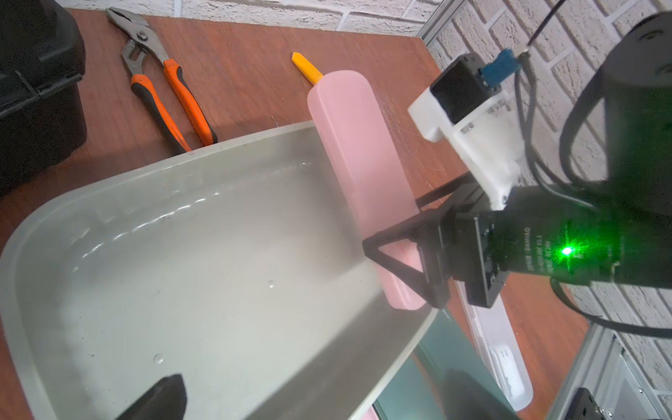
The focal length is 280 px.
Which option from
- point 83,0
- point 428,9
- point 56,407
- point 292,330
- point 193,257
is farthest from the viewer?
point 428,9

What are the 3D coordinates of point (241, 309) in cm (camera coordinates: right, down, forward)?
(-9.3, 9.3, 26.4)

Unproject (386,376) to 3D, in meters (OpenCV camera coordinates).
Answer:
(0.046, 0.144, 0.253)

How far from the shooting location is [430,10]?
0.681 meters

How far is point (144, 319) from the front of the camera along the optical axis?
0.223 m

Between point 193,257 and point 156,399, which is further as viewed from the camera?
point 193,257

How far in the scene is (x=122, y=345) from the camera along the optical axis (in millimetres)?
209

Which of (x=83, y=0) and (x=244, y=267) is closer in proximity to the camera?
(x=244, y=267)

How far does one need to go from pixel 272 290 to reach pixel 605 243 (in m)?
0.255

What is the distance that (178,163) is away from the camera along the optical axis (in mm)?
233

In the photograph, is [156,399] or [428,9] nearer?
[156,399]

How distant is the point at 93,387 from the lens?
19.0 cm

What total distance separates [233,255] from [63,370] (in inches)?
5.75

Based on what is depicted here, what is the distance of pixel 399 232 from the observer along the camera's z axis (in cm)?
22.1

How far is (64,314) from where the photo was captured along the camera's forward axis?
0.194 m

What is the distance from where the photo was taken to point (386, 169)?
271 millimetres

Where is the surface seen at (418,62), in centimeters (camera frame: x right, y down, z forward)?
(18.5, -31.2, 66.6)

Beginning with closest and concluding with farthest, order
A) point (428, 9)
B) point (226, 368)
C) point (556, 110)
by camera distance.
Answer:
point (226, 368)
point (556, 110)
point (428, 9)

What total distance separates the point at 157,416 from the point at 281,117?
1.223 feet

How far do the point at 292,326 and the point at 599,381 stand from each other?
0.591 metres

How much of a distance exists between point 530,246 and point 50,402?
302 millimetres

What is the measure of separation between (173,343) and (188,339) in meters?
0.012

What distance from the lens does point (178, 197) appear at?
0.854ft
